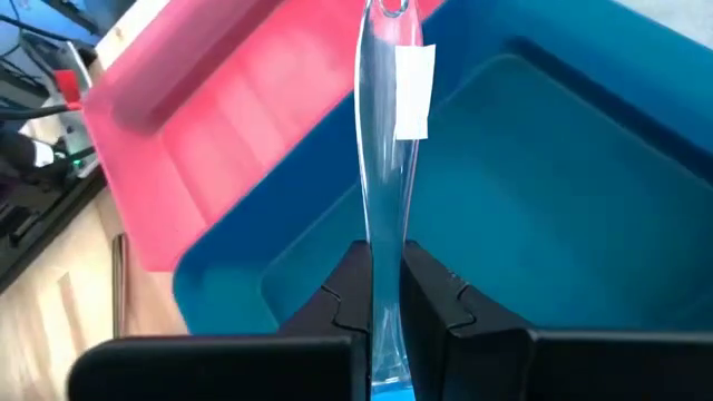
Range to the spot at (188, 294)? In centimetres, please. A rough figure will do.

Roughly 20 cm.

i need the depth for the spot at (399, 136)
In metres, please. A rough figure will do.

Roughly 0.10 m.

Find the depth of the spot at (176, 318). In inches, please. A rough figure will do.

Roughly 11 in.

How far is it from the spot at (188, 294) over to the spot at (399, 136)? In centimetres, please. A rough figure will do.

Roughly 16 cm.

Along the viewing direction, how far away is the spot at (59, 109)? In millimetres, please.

Roughly 339 mm.

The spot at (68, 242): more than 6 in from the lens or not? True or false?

True.

